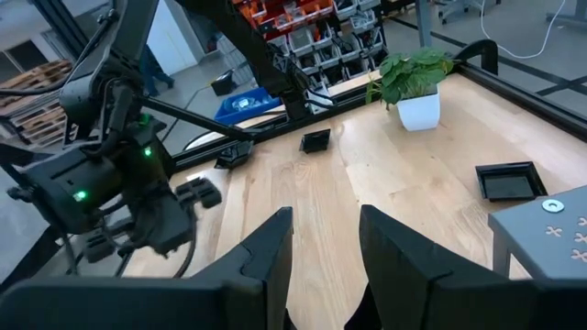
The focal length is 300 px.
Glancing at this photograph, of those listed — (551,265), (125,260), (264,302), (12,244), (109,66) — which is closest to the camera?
(264,302)

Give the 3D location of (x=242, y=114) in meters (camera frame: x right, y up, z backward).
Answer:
(-0.397, 0.402, -2.249)

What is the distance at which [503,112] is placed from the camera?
48.8 cm

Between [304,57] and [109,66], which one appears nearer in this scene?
[109,66]

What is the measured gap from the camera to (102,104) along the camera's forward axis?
0.301m

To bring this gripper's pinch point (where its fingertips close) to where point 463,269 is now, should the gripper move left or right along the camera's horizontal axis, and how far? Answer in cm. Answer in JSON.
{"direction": "right", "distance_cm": 2.4}

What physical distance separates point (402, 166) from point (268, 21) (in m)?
2.013

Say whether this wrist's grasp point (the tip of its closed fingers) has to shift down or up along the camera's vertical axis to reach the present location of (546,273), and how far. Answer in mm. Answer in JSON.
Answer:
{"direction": "down", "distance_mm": 33}

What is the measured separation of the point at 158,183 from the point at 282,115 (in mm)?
454

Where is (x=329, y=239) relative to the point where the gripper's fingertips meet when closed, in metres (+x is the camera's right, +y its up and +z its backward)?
(0.037, -0.081, -0.298)

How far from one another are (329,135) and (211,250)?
0.316m

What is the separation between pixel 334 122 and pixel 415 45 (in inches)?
117.18

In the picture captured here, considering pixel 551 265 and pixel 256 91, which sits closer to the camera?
pixel 551 265

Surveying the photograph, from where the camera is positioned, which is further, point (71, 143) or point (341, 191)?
point (341, 191)

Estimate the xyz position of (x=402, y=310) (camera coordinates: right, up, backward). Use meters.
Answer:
(0.026, -0.035, -0.072)

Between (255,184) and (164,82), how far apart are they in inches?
220.28

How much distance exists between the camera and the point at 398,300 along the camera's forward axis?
0.243ft

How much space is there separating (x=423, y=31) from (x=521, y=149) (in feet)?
8.096

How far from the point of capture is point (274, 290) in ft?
0.219

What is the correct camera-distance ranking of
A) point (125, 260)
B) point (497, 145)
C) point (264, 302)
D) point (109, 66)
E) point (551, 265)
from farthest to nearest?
point (125, 260) > point (497, 145) > point (109, 66) > point (551, 265) > point (264, 302)

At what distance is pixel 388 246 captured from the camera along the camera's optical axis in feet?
0.257

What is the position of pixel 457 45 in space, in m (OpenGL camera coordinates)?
(1.568, 1.179, -2.848)

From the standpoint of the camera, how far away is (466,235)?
340 mm

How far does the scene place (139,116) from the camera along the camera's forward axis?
33.5 cm

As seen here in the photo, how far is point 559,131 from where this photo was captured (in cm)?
41.2

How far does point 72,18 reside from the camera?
0.574 m

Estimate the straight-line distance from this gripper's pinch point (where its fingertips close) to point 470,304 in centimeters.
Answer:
6.4
